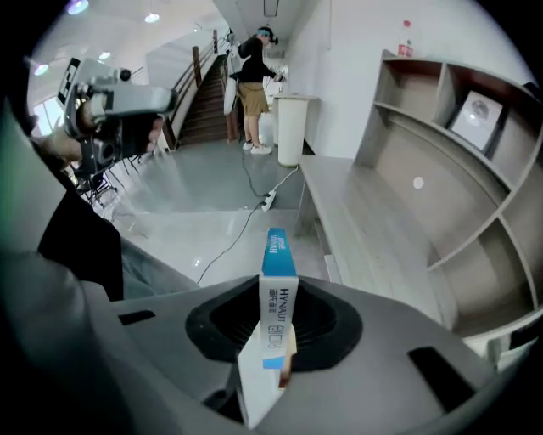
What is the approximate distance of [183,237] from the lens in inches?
44.73

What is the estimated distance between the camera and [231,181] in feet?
4.225

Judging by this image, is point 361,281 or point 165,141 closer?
point 361,281

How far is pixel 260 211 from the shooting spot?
1.016 metres

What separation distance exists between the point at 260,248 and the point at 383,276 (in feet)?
3.108

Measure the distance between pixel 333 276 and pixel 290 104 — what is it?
1465 millimetres

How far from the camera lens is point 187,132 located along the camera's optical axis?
7.781ft

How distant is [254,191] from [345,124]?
95.9 cm

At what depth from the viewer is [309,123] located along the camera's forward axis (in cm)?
161.5

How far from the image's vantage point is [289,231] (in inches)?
48.20

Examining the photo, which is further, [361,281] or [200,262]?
[200,262]

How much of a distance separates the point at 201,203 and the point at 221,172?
0.548 meters

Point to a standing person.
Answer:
(252, 81)

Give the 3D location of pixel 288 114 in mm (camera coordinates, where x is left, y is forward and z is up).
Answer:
(-133, 1083, 995)

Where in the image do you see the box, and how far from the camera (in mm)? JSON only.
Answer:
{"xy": [277, 289], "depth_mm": 84}

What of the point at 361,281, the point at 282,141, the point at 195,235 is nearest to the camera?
the point at 361,281

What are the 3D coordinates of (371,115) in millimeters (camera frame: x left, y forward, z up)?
(-460, 434, 476)

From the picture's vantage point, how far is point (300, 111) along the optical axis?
1.062 metres

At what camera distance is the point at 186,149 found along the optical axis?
83.81 inches
